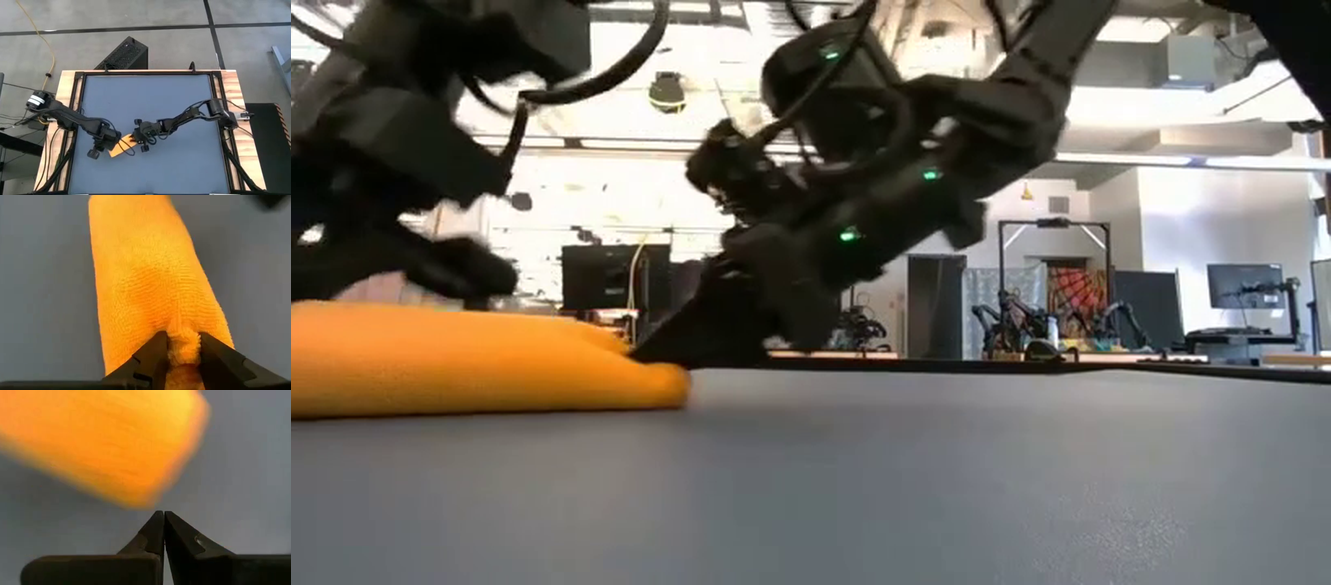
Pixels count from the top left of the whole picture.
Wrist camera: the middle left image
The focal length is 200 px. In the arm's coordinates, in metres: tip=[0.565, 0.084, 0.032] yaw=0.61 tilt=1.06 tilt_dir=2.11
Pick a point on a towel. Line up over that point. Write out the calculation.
Towel: at (151, 287)
Spot straight below the gripper: (180, 340)
Offset right in the image ≈ -0.017 m
Offset up in the image ≈ 0.029 m
Image right, in the arm's axes = (cos(yaw), sin(yaw)) = (cos(0.61), sin(0.61)) = (0.820, 0.573)
Image up, in the arm's axes = (-sin(yaw), cos(yaw)) = (-0.573, 0.820)
Move = offset right * image right + offset up * image up = -0.017 * (0.820, 0.573) + 0.029 * (-0.573, 0.820) = (-0.031, 0.014) m
New position = tip + move = (0.565, 0.084) + (-0.031, 0.014) = (0.534, 0.098) m
Distance to move = sqrt((-0.031)^2 + 0.014^2) = 0.034 m
Lined up to begin with (within 0.02 m)? 0.034 >= 0.02, so no
